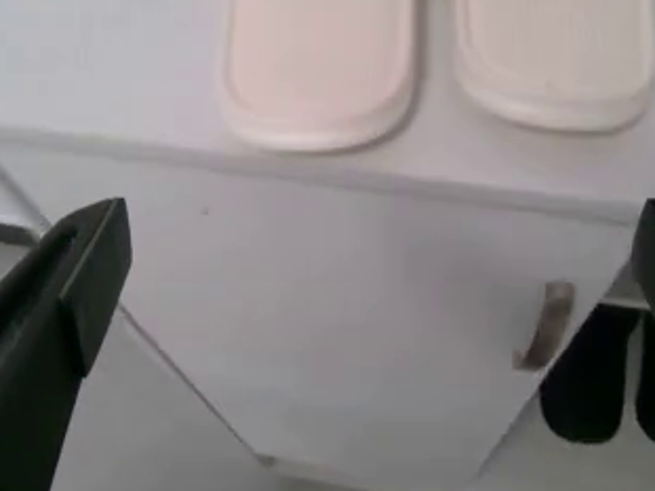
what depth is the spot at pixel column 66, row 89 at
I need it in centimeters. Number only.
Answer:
29.4
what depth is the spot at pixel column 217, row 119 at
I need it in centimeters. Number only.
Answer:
27.9
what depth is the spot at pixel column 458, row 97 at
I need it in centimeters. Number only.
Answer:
27.4
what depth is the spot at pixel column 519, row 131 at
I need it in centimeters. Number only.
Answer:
26.3
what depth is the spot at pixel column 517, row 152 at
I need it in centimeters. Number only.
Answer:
25.7
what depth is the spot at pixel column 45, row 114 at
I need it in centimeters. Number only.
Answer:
28.8
